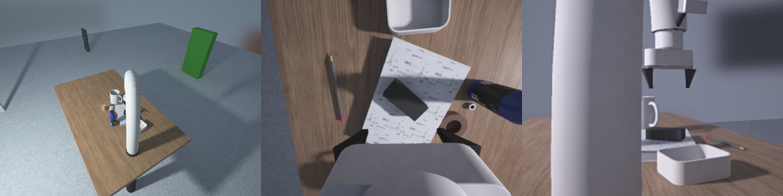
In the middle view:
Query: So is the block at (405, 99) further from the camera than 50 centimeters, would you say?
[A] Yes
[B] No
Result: B
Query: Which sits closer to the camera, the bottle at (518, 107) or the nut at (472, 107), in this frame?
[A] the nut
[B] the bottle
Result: B
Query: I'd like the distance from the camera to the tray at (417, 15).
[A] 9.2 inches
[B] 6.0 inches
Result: A
